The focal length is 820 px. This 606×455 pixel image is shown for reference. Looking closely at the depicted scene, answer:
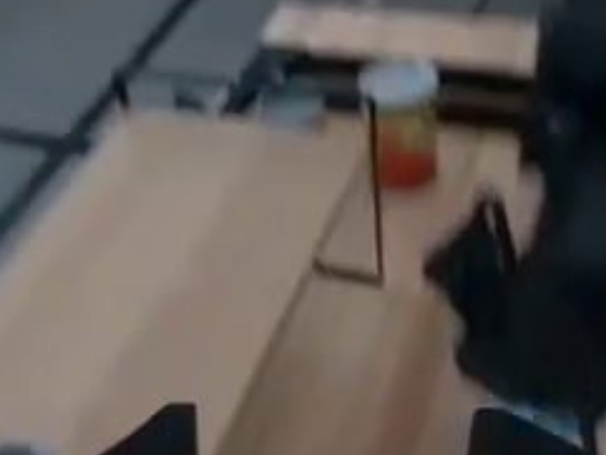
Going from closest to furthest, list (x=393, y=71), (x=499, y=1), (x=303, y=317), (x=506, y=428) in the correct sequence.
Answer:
1. (x=506, y=428)
2. (x=303, y=317)
3. (x=393, y=71)
4. (x=499, y=1)

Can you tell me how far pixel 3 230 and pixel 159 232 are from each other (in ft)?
5.775

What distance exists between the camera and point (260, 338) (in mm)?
461

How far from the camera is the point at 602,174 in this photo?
0.355 meters

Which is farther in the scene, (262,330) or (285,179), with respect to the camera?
(285,179)

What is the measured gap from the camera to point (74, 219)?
554 mm

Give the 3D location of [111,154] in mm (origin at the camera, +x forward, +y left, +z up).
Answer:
(601, 140, 53)

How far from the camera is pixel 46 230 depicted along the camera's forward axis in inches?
21.58

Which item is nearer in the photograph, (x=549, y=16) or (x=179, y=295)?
(x=549, y=16)

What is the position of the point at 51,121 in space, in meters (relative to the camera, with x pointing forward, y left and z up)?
(2.484, 0.763, 0.316)

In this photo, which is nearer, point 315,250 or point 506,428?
point 506,428

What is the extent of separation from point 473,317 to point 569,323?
0.429 feet

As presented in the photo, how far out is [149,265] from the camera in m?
0.513

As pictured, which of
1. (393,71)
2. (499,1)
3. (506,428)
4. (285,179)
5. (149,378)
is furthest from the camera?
(499,1)

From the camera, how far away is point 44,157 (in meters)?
2.360

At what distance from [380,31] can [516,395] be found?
0.621 m

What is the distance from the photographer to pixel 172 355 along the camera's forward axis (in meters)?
0.459

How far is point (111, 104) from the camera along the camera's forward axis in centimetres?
251.4

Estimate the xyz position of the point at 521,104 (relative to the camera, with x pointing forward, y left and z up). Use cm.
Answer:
(81.1, -21.1, 11.8)

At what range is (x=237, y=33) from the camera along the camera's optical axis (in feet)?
8.987

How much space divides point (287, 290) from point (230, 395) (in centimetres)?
8.0

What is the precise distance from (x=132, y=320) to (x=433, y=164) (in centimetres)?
36.6

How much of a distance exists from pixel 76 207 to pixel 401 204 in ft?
1.011
